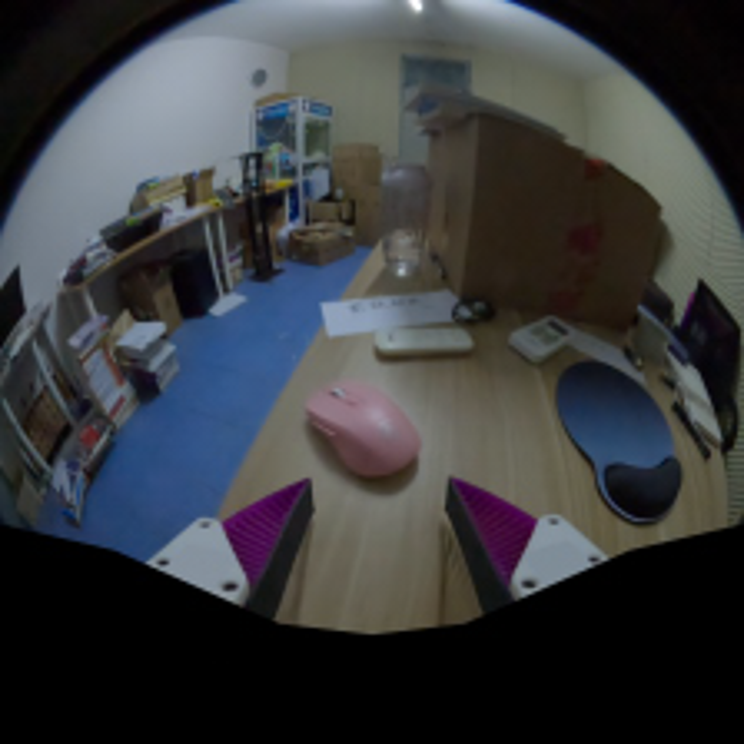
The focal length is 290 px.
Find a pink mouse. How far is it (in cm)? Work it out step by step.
Location: (370, 436)
Edge pixels: (336, 449), (393, 402)
Apparent size = √((393 - 336)² + (449 - 402)²) = 74 px
Real size ≈ 6.0 cm
Distance from the camera = focal length × real size / apparent size = 290 × 6.0 / 74 = 23.5 cm
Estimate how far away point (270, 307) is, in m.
1.918
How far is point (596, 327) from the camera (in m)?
0.426
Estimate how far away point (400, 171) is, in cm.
40.4
